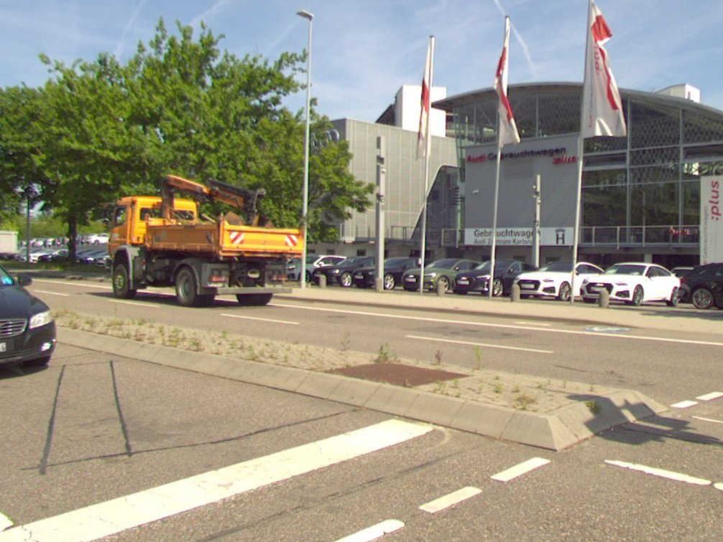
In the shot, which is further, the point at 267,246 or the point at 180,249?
the point at 180,249

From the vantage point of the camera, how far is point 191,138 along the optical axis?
34.6m

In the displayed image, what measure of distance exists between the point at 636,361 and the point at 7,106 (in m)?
41.5

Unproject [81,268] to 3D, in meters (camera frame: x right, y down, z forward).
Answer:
(-17.49, -0.24, 47.40)

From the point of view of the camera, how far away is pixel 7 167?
42075 mm

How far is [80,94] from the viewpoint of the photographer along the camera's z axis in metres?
32.9

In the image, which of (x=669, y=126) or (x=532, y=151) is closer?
(x=532, y=151)

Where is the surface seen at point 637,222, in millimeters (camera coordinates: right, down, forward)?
(16165, -2756, 40430)

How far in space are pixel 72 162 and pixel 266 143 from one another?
31.9 ft

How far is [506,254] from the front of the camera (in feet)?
145

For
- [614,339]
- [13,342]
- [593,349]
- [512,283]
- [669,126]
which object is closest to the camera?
[13,342]

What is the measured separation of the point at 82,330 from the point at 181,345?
2.91 m

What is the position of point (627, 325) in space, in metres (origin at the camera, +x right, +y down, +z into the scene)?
(5.83, 1.16, 15.24)

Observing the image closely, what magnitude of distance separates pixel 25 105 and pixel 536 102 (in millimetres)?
29020

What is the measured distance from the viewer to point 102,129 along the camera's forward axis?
33675 millimetres

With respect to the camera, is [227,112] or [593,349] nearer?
[593,349]

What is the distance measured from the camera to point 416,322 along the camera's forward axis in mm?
16301

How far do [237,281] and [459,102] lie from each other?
105ft

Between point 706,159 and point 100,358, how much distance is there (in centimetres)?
3332

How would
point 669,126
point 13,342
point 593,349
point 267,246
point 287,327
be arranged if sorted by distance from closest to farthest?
point 13,342, point 593,349, point 287,327, point 267,246, point 669,126

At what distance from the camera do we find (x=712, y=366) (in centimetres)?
903

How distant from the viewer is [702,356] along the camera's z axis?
1007cm

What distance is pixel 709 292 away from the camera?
20916mm
